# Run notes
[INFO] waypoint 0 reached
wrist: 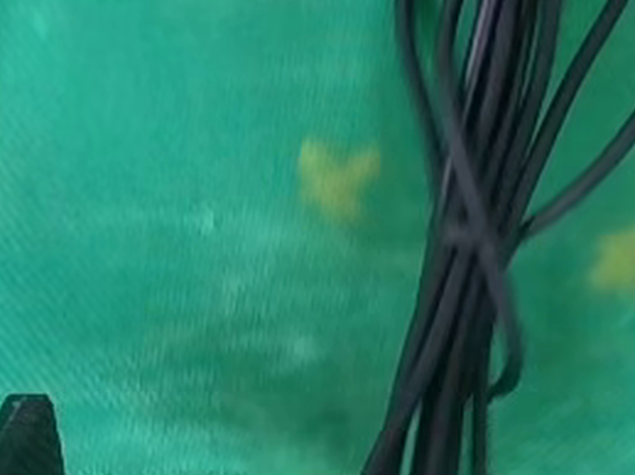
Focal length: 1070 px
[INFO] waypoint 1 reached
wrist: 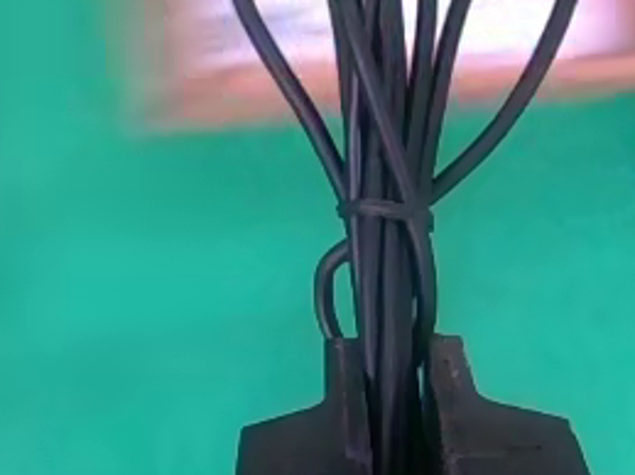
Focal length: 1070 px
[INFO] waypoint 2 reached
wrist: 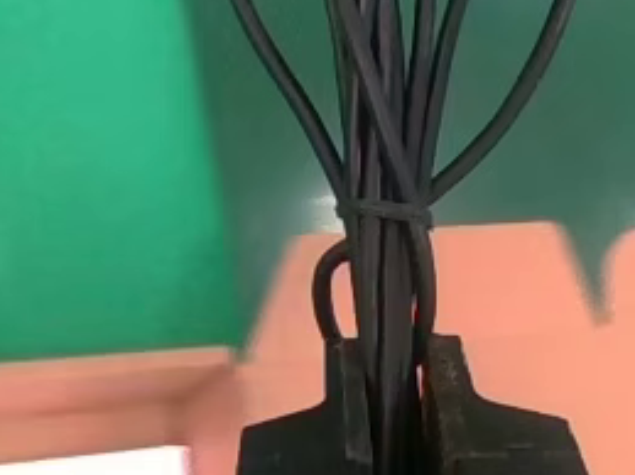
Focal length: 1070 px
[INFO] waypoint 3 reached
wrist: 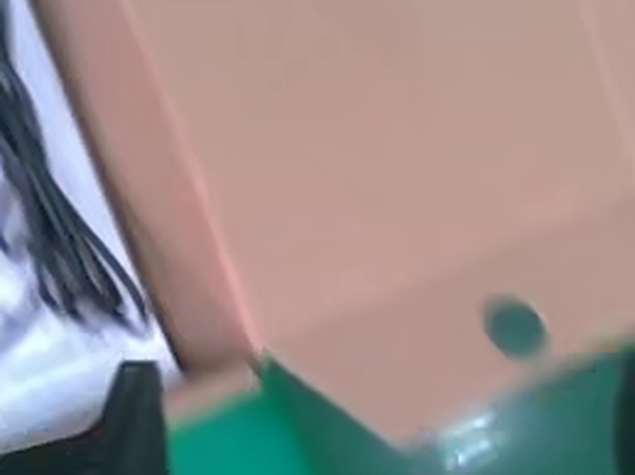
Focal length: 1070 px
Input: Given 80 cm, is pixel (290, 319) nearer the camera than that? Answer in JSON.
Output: {"answer": true}
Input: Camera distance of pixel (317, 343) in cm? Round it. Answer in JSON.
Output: {"answer_cm": 34}
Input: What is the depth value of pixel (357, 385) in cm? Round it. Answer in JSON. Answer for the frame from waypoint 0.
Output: {"answer_cm": 18}
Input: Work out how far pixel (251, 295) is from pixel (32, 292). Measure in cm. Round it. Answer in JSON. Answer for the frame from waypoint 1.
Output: {"answer_cm": 7}
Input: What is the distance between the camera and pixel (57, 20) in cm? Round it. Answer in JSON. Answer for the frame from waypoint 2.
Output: {"answer_cm": 46}
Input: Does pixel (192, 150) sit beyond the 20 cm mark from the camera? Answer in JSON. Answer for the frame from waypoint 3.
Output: {"answer": true}
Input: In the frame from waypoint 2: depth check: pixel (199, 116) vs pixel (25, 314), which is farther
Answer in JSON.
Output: {"answer": "pixel (199, 116)"}
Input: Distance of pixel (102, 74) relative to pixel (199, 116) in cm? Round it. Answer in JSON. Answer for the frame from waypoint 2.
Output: {"answer_cm": 5}
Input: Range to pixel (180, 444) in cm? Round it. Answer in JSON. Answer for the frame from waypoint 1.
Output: {"answer_cm": 32}
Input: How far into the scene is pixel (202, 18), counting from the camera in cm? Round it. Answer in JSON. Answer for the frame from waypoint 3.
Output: {"answer_cm": 34}
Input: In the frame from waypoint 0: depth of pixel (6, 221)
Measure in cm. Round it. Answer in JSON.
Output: {"answer_cm": 17}
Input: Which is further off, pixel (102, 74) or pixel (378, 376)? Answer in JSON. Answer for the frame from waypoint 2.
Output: {"answer": "pixel (102, 74)"}
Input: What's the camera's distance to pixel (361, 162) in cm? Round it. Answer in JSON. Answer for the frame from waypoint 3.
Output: {"answer_cm": 36}
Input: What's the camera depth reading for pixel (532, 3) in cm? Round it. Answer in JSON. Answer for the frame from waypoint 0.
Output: {"answer_cm": 18}
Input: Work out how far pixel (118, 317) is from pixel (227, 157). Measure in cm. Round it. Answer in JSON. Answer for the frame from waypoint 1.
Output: {"answer_cm": 6}
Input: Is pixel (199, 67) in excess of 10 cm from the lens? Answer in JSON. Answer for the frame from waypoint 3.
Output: {"answer": true}
